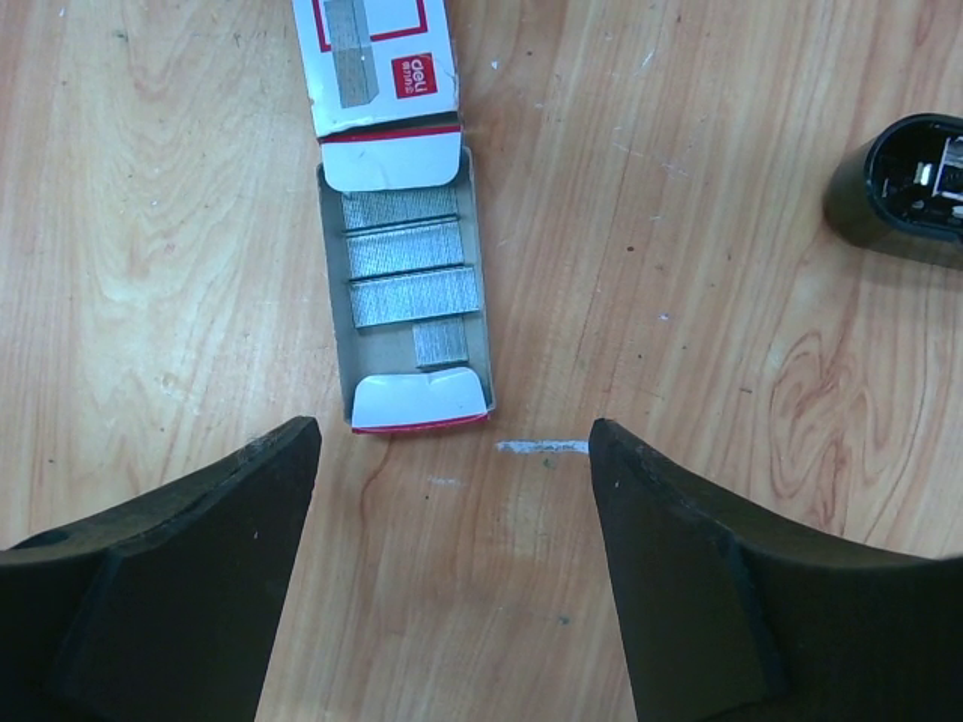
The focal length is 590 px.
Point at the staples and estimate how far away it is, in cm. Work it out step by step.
Pixel: (408, 248)
Edges: (349, 256), (460, 239)
Size in pixels = √((460 − 349)² + (256 − 239)²) = 112 px
Real size ≈ 3.0 cm
Depth = focal length × real size ÷ size in pixels = 590 × 3.0 ÷ 112 = 15.8 cm
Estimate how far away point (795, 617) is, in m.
0.057
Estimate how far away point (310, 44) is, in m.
0.142
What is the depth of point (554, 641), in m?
0.168
